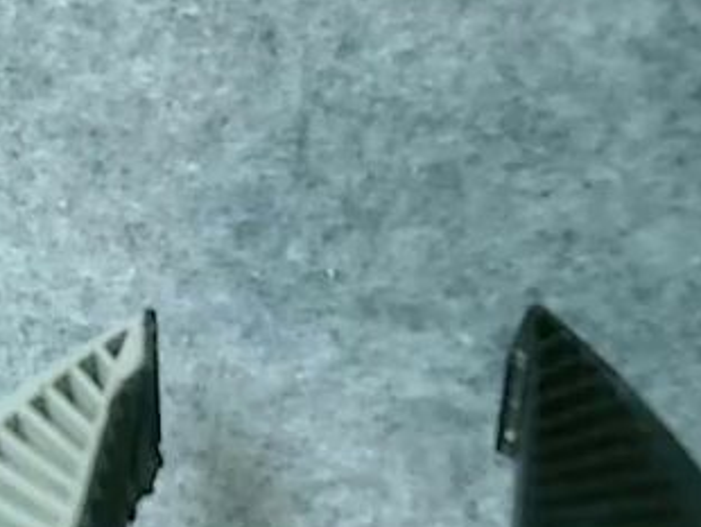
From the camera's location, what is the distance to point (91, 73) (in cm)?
12.8

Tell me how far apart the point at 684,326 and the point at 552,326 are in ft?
0.055

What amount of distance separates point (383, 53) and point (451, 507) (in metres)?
0.061

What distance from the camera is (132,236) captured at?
5.29 inches

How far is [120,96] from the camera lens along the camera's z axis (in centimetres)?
12.8

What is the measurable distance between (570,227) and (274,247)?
0.037m

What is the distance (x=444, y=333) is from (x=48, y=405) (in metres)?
0.051

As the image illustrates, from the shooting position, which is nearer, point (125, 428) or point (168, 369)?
point (125, 428)

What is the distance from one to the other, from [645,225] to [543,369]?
0.076 ft

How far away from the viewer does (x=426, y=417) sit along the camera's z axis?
0.136m

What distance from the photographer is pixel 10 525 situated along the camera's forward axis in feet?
0.302

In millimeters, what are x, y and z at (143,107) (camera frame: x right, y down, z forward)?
(-27, -20, 129)

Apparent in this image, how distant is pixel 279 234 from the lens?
131 millimetres

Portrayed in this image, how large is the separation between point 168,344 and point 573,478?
0.060m

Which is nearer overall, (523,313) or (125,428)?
(125,428)

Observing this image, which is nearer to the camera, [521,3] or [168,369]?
[521,3]

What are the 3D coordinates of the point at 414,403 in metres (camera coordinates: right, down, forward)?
(0.008, 0.018, 0.136)

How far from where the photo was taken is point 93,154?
13.2 cm

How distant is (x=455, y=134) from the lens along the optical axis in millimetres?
124

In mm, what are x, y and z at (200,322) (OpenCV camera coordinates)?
(-20, 8, 137)

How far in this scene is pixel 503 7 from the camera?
11.9 centimetres
